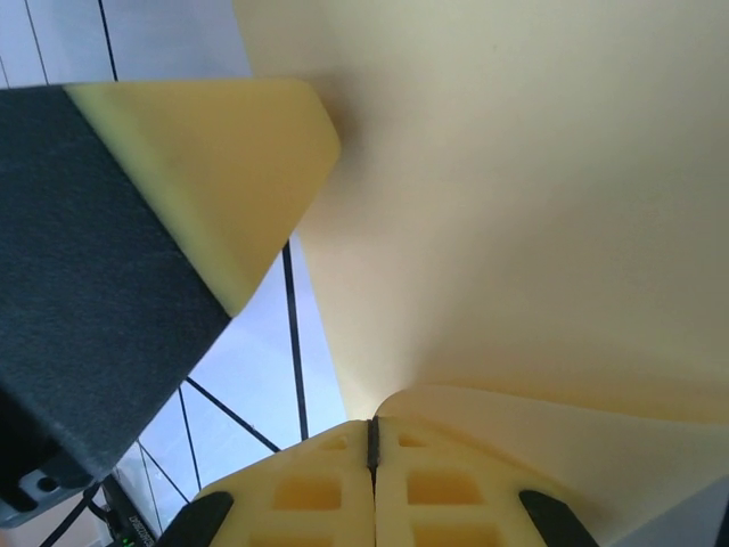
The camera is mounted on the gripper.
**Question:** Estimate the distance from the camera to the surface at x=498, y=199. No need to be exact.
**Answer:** 3 inches

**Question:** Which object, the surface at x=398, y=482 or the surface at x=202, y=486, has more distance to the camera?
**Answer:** the surface at x=202, y=486

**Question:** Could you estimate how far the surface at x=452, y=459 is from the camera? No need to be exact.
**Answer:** 3 inches

